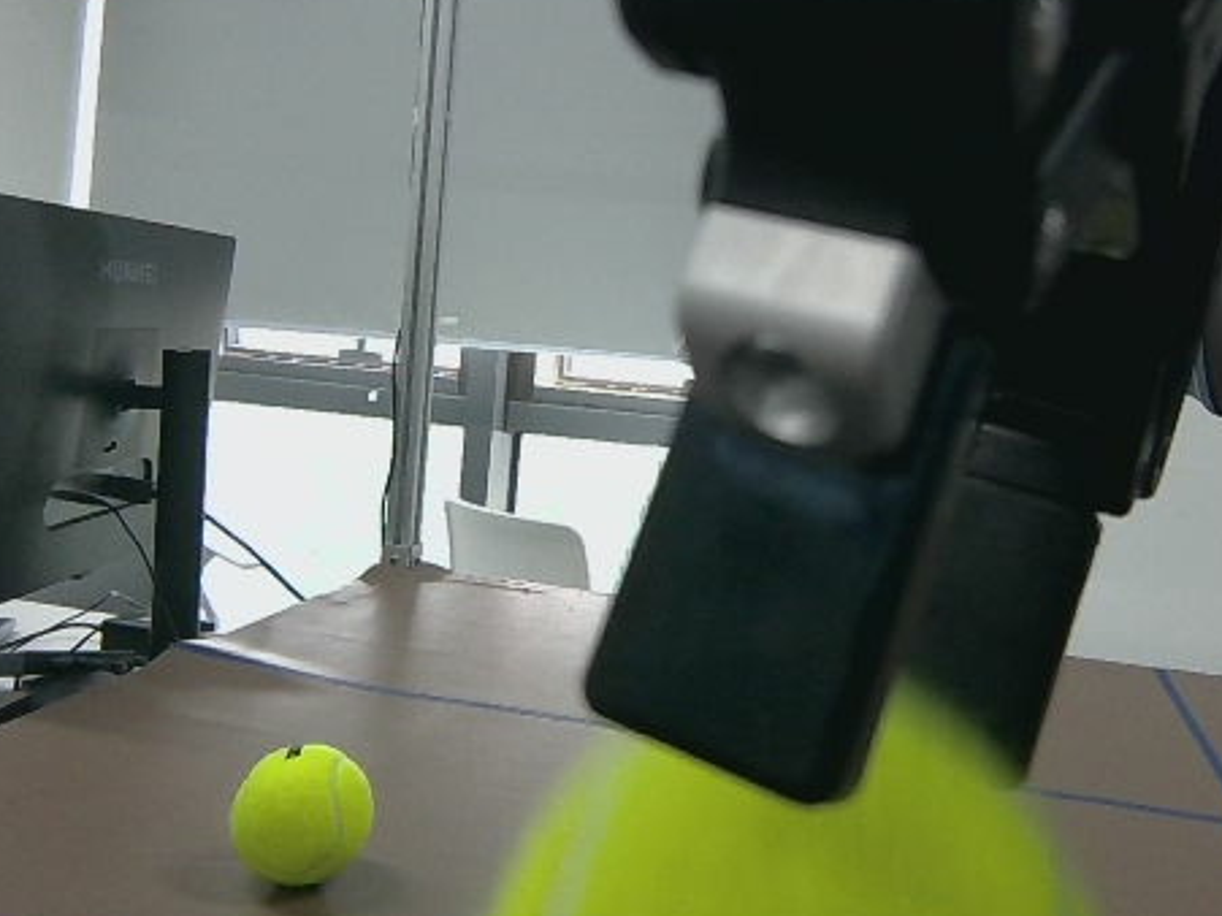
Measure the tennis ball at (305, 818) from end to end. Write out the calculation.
Actual size ~ 6.6 cm
Edge pixels: (254, 767), (347, 861)
Size in the image = sqrt((347 - 254)**2 + (861 - 767)**2) = 132 px
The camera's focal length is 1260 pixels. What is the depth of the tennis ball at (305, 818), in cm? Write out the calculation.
Distance = focal length * actual size / size in the image = 1260 * 6.6 / 132 = 63.0 cm
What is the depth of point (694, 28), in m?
0.081
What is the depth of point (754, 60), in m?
0.082
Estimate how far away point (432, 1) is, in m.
1.335
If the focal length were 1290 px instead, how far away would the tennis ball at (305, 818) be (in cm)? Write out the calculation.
Distance = focal length * actual size / size in the image = 1290 * 6.6 / 132 = 64.5 cm
